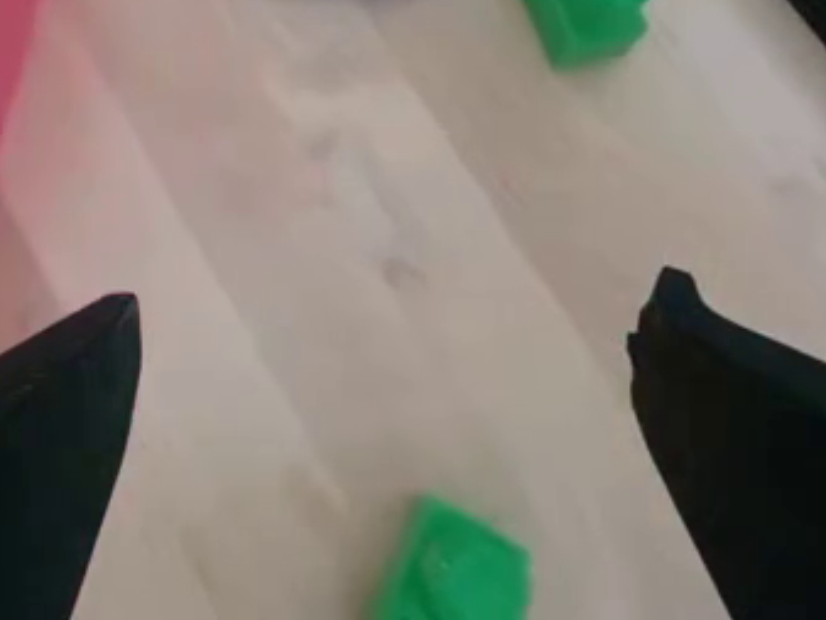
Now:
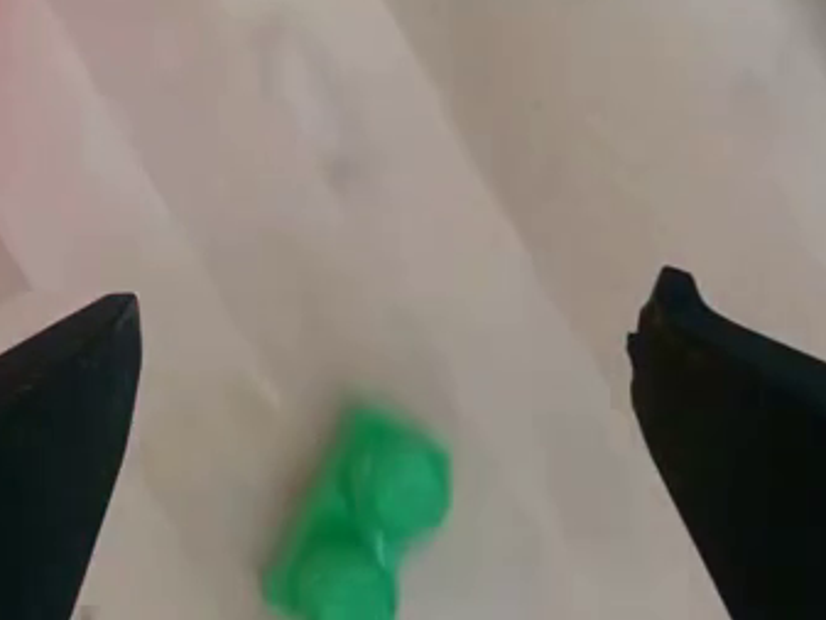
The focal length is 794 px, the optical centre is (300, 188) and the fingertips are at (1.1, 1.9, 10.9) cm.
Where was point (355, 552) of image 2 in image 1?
out of view
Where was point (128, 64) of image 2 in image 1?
[198, 175]
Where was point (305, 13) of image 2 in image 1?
[357, 127]
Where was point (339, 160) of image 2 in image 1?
[396, 260]
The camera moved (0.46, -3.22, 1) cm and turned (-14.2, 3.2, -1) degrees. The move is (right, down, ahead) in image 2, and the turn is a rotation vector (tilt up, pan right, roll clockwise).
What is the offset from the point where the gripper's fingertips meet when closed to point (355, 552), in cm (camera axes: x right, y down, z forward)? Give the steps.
In image 1: out of view, so can't triangulate
Depth by eye ≈ 21.1 cm
Right of the camera = (x - centre x) × depth / focal length = (355 - 300) × 21.1 / 794 = 1.5 cm
Down from the camera = (y - centre y) × depth / focal length = (552 - 188) × 21.1 / 794 = 9.7 cm
Offset = (right, down, depth) - fingertips = (1.5, 9.7, 21.1) - (1.1, 1.9, 10.9) = (0.4, 7.8, 10.2) cm
Between the fingers? no
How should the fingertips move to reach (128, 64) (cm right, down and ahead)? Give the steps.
In image 1: (198, 175)
Lens distortion: small
Without the rotation = (198, 175) rotated by (14.2, -3.2, 1) degrees = (150, -30)
Disparity in y = -30 - 64 = -94 px
Pixels from centre = -30 - 188 = -218 px
Depth = (focal length × move down - pixels from centre × move ahead) / disparity = (794 × (-3.22) - (-218) × 1) / (-94) = (-2556.68 - (-218)) / (-94) = -2338.68 / (-94) = 24.9 cm
Right of the camera = (x - centre x) × depth / focal length = (128 - 300) × 24.9 / 794 = -5.4 cm
Down from the camera = (y - centre y) × depth / focal length = (64 - 188) × 24.9 / 794 = -3.9 cm
Offset = (right, down, depth) - fingertips = (-5.4, -3.9, 24.9) - (1.1, 1.9, 10.9) = (-6.5, -5.8, 14.0) cm
Between the fingers? no
